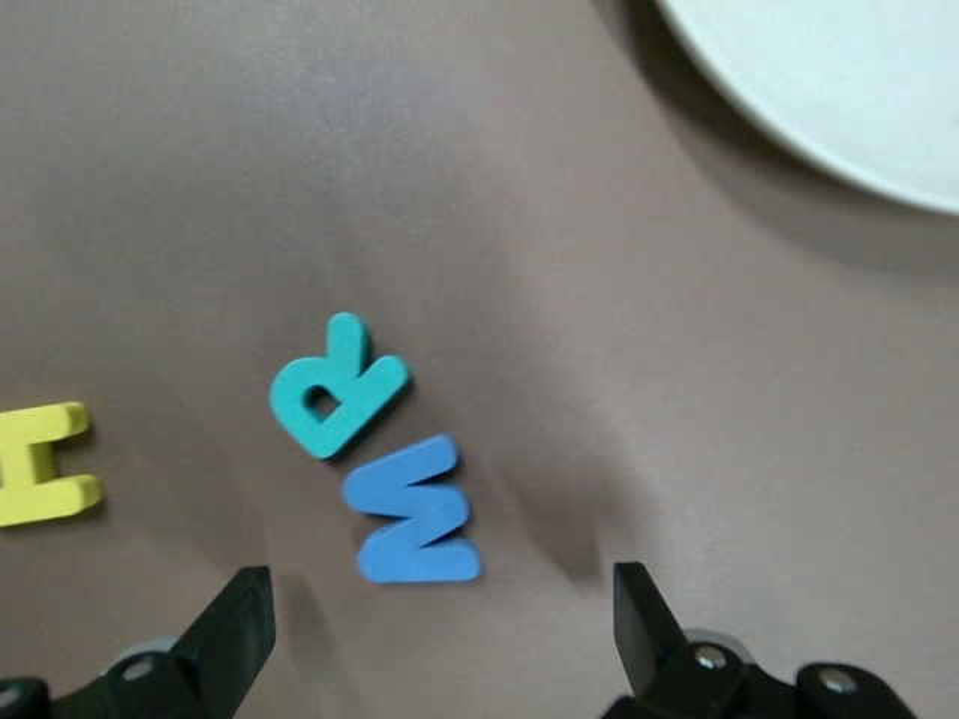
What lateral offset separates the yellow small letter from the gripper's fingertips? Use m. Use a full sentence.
The lateral offset of the yellow small letter from the gripper fingertips is 0.106m left.

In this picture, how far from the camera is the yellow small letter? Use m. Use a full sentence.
From where the picture was taken, the yellow small letter is about 0.150m away.

